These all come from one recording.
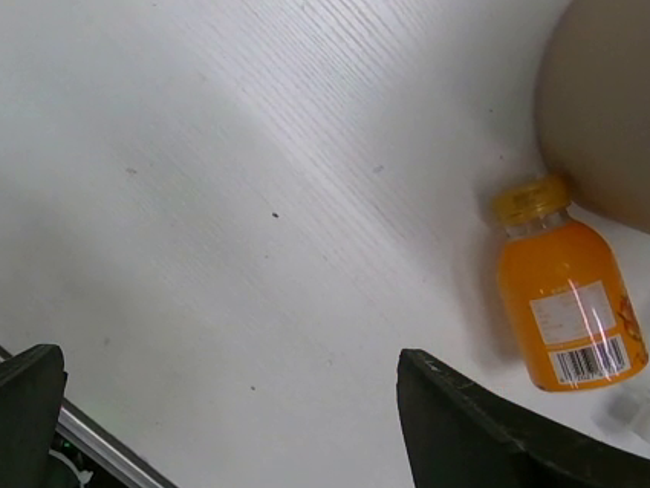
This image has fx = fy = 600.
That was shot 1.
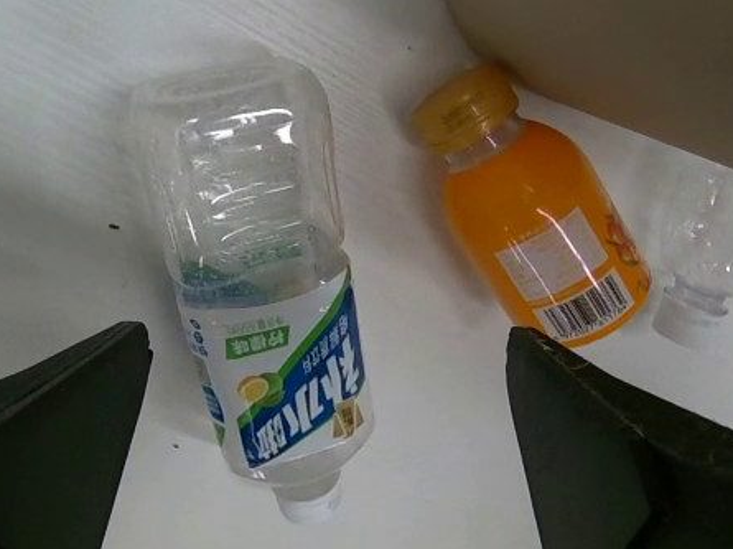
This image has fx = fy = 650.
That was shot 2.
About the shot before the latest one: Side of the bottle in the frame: right.
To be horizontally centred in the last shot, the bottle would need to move left.
